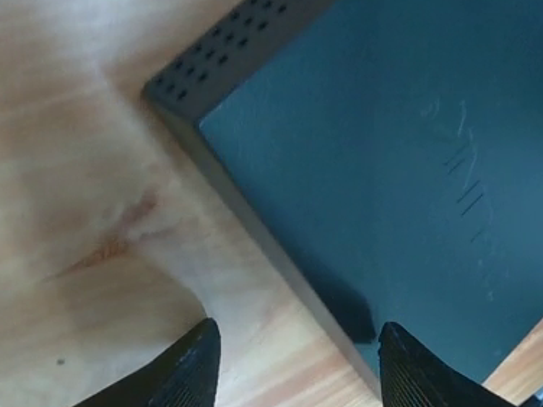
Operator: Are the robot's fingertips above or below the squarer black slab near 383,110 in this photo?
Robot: Below
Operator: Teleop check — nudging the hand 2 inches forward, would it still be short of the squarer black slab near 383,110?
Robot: No
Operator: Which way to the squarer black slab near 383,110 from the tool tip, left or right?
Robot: right
